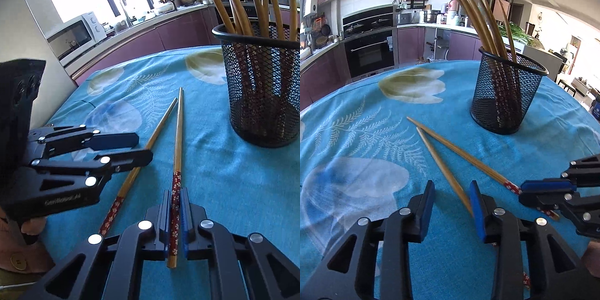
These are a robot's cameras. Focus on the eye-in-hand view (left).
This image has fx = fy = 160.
If you stretched a string from pixel (225,66) straight to pixel (294,208), how long would it be in inches?
5 inches

What distance is pixel (150,264) from the camera at in inches?
4 inches

Assess if pixel (293,103) is at a larger distance from the camera than pixel (126,117).
No

Pixel (225,66) closer than 8 inches to the lens?
Yes

Given pixel (294,208) and pixel (117,160), return the one farther from the camera.
Pixel (117,160)

How much distance separates the camera from pixel (137,131) in inches?
8 inches

Pixel (126,117) and pixel (293,103): distance in inches?
8 inches

